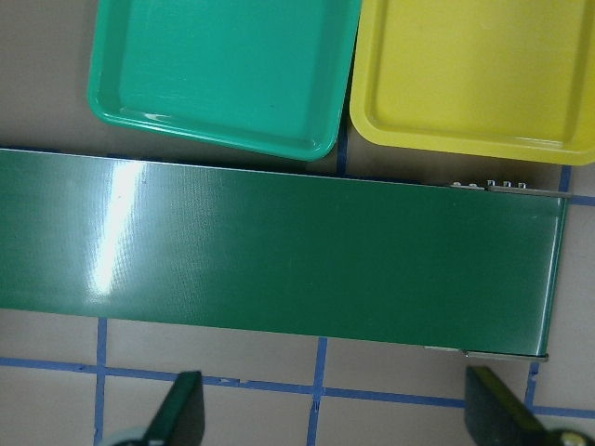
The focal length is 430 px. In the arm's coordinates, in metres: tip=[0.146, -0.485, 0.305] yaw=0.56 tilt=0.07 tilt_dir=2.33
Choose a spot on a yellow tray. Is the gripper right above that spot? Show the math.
Yellow tray: pixel (490, 78)
Spot straight below the gripper: (317, 273)
Gap right in the image ≈ 0.183 m
Gap up in the image ≈ 0.188 m
Image right, in the arm's axes = (cos(yaw), sin(yaw)) = (cos(0.56), sin(0.56)) = (0.847, 0.531)
Image up, in the arm's axes = (-sin(yaw), cos(yaw)) = (-0.531, 0.847)
Move = gap right × image right + gap up × image up = 0.183 × (0.847, 0.531) + 0.188 × (-0.531, 0.847) = (0.055, 0.256) m
Goal = tip + move = (0.146, -0.485) + (0.055, 0.256) = (0.201, -0.229) m
Length of the move = √(0.055² + 0.256²) = 0.262 m
Lined up (within 0.02 m)? 0.262 ≥ 0.02, so no
